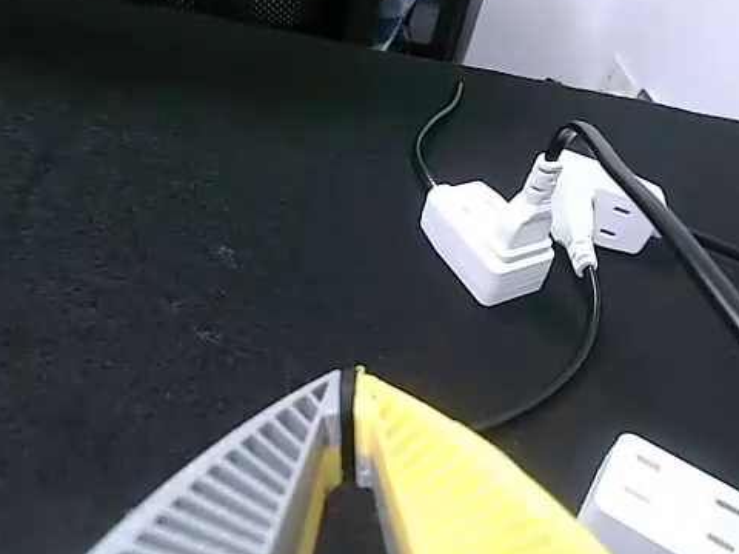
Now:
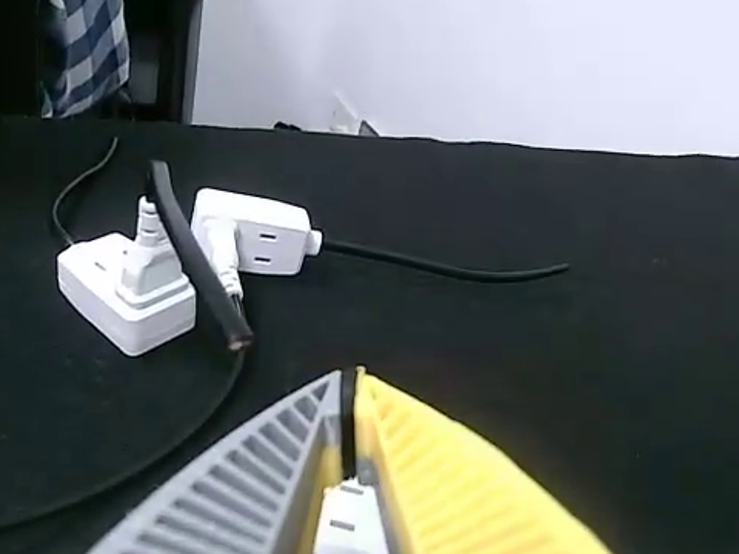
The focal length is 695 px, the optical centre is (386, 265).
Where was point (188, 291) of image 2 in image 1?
[548, 254]
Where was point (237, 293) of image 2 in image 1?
[592, 264]
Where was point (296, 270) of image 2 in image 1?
[638, 249]
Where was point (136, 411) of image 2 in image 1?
[489, 361]
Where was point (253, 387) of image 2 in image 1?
[597, 364]
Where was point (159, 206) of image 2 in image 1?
[614, 175]
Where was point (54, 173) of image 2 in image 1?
[411, 110]
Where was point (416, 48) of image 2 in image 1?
[727, 17]
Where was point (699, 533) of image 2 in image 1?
out of view
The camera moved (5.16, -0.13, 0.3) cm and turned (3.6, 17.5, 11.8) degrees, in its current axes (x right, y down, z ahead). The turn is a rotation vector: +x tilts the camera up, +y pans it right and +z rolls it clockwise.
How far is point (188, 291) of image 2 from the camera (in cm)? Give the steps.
In image 1: (548, 254)
Lens distortion: small
With the camera's turn undone = (548, 254) rotated by (-3.6, -17.5, -11.8) degrees = (333, 287)
Shift in x = 333 - 188 = 145 px
Pixels from centre = 333 - 386 = -53 px
Depth = (focal length · move right - pixels from centre · move ahead) / shift = (695 · 5.16 - (-53) · 0.3) / 145 = (3586.2 - (-15.9)) / 145 = 3602.1 / 145 = 24.8 cm
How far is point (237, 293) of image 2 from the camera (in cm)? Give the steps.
In image 1: (592, 264)
Lens distortion: small
With the camera's turn undone = (592, 264) rotated by (-3.6, -17.5, -11.8) degrees = (375, 288)
Shift in x = 375 - 237 = 138 px
Pixels from centre = 375 - 386 = -11 px
Depth = (focal length · move right - pixels from centre · move ahead) / shift = (695 · 5.16 - (-11) · 0.3) / 138 = (3586.2 - (-3.3)) / 138 = 3589.5 / 138 = 26.0 cm
